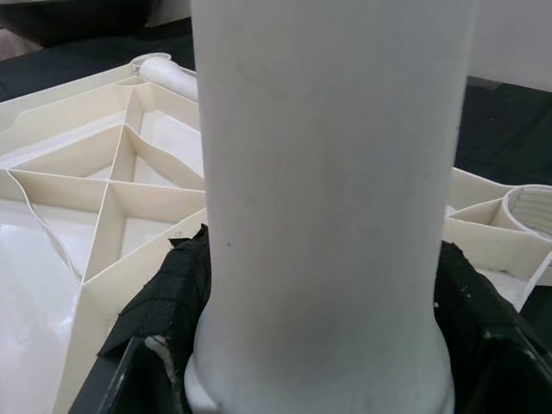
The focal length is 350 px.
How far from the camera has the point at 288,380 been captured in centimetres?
5.6

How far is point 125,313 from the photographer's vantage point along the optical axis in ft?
0.213

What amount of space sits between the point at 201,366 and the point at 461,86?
63 mm

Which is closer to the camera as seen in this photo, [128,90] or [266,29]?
[266,29]

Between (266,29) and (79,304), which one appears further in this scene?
(79,304)

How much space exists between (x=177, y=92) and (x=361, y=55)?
34.6 centimetres

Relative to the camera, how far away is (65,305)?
0.195 meters

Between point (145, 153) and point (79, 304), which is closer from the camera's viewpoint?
point (79, 304)

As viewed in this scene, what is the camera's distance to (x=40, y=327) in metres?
0.184

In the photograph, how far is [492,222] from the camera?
0.209 m

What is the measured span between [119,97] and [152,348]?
387mm

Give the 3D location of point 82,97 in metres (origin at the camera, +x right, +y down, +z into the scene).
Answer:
(-0.211, -0.118, 0.376)

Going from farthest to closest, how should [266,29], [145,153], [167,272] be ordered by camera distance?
[145,153], [167,272], [266,29]

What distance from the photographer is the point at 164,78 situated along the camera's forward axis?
367 mm

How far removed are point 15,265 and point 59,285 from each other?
0.042m

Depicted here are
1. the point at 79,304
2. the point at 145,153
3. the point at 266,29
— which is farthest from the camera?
the point at 145,153

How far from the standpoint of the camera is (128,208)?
0.254 metres

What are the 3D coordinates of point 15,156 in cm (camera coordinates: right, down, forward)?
(-24.7, -4.7, 32.7)

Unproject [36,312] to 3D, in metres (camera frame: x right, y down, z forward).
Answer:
(-0.133, 0.058, 0.192)

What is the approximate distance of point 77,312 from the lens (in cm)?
17.9

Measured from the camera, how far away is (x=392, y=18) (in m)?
0.045

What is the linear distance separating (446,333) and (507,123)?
339 mm

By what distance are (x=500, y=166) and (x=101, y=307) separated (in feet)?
0.997
